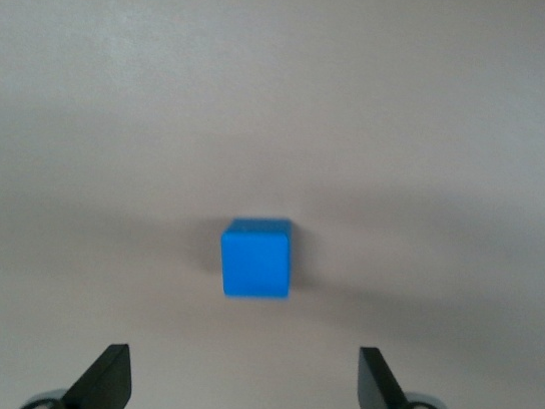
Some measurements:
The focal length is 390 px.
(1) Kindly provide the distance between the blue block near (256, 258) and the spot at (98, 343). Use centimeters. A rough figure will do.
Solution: 21 cm
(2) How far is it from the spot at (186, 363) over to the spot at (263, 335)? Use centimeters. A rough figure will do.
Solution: 8 cm
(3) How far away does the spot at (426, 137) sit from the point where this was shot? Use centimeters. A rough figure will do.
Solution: 30 cm
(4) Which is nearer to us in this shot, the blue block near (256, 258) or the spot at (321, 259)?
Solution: the blue block near (256, 258)
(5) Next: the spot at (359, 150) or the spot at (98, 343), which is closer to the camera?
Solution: the spot at (359, 150)
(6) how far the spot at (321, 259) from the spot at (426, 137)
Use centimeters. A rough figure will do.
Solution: 13 cm
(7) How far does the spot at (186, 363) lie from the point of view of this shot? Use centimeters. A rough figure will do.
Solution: 36 cm
